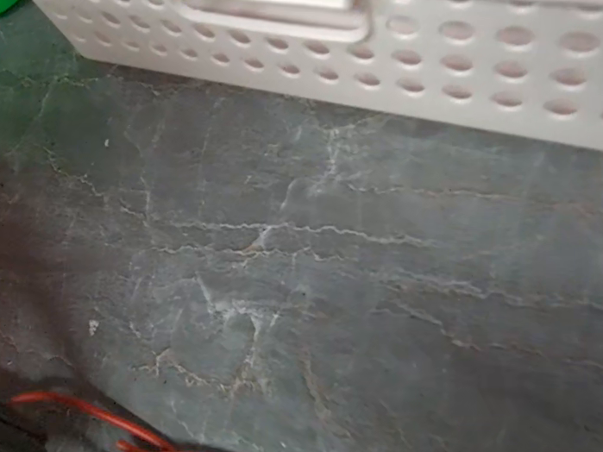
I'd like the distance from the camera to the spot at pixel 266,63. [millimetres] 218
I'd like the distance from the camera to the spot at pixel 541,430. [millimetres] 177
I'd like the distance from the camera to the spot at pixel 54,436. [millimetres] 205
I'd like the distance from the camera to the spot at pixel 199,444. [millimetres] 194
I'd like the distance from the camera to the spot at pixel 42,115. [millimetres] 269
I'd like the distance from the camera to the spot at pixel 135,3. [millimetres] 210
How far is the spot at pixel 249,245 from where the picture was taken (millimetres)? 219
